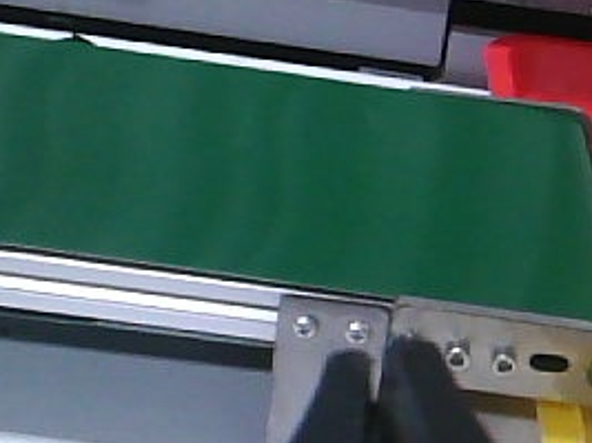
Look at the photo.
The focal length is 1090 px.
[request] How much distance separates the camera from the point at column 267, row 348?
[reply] 13.7 in
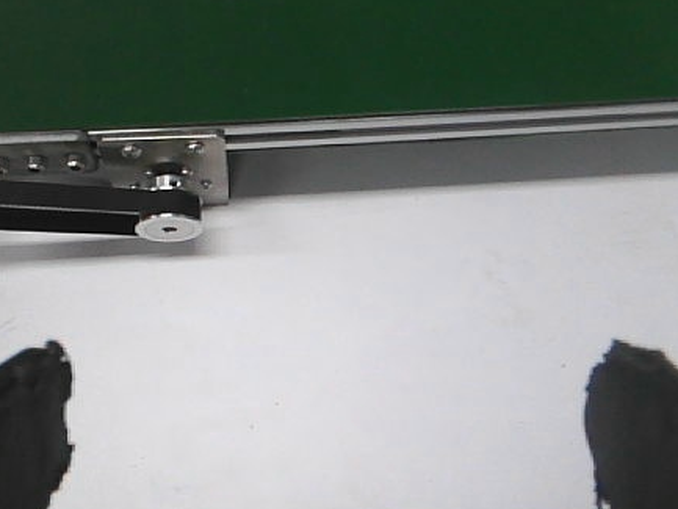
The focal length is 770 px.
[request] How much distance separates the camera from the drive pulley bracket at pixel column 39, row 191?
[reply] 11.6 in
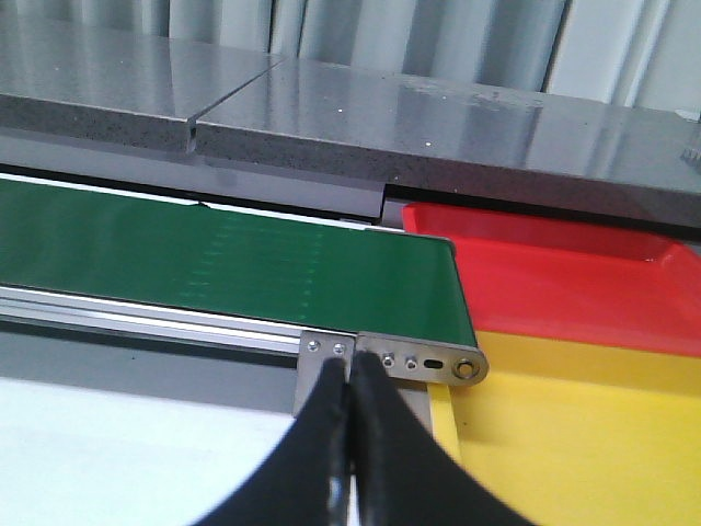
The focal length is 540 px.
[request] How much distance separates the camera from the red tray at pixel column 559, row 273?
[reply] 23.0 in
